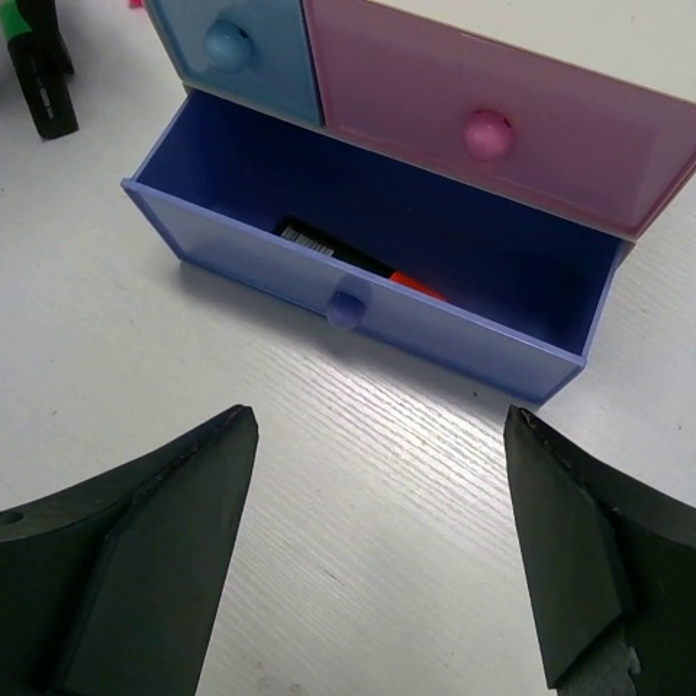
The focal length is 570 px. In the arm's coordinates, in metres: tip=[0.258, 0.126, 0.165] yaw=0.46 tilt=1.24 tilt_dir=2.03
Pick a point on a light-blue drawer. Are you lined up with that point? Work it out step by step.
Light-blue drawer: at (244, 50)
Spot straight below the gripper: (387, 492)
Gap right in the image ≈ -0.060 m
Gap up in the image ≈ 0.161 m
Image right, in the arm's axes = (cos(yaw), sin(yaw)) = (cos(0.46), sin(0.46)) = (0.896, 0.444)
Image up, in the arm's axes = (-sin(yaw), cos(yaw)) = (-0.444, 0.896)
Move = gap right · image right + gap up · image up = -0.060 · (0.896, 0.444) + 0.161 · (-0.444, 0.896) = (-0.125, 0.118) m
Target = tip + move = (0.258, 0.126) + (-0.125, 0.118) = (0.133, 0.244) m
Length of the move = √((-0.125)² + 0.118²) = 0.172 m
Lined up (within 0.02 m)? 0.172 ≥ 0.02, so no
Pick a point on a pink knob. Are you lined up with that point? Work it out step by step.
Pink knob: at (487, 134)
Spot straight below the gripper: (387, 492)
Gap right in the image ≈ 0.038 m
Gap up in the image ≈ 0.119 m
Image right, in the arm's axes = (cos(yaw), sin(yaw)) = (cos(0.46), sin(0.46)) = (0.896, 0.444)
Image up, in the arm's axes = (-sin(yaw), cos(yaw)) = (-0.444, 0.896)
Move = gap right · image right + gap up · image up = 0.038 · (0.896, 0.444) + 0.119 · (-0.444, 0.896) = (-0.019, 0.123) m
Target = tip + move = (0.258, 0.126) + (-0.019, 0.123) = (0.239, 0.249) m
Length of the move = √((-0.019)² + 0.123²) = 0.124 m
Lined up (within 0.02 m)? 0.124 ≥ 0.02, so no
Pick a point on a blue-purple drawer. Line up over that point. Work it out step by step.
Blue-purple drawer: at (521, 274)
Spot straight below the gripper: (387, 492)
Gap right in the image ≈ 0.076 m
Gap up in the image ≈ 0.124 m
Image right, in the arm's axes = (cos(yaw), sin(yaw)) = (cos(0.46), sin(0.46)) = (0.896, 0.444)
Image up, in the arm's axes = (-sin(yaw), cos(yaw)) = (-0.444, 0.896)
Move = gap right · image right + gap up · image up = 0.076 · (0.896, 0.444) + 0.124 · (-0.444, 0.896) = (0.013, 0.145) m
Target = tip + move = (0.258, 0.126) + (0.013, 0.145) = (0.271, 0.271) m
Length of the move = √(0.013² + 0.145²) = 0.146 m
Lined up already (within 0.02 m)? 0.146 ≥ 0.02, so no
